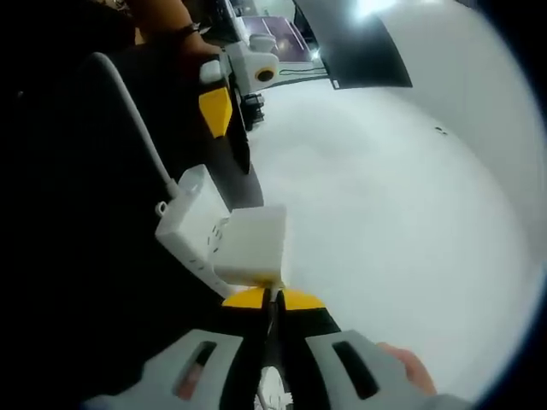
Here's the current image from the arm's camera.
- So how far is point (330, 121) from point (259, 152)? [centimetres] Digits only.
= 60.1
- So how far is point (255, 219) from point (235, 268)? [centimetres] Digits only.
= 4.3
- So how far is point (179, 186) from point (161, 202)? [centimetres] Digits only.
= 3.2
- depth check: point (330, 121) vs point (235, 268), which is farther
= point (330, 121)
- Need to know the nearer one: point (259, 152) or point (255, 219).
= point (255, 219)
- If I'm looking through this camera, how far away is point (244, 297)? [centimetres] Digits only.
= 9.5
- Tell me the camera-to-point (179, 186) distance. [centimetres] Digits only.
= 15.6
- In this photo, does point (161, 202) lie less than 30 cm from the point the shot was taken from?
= Yes
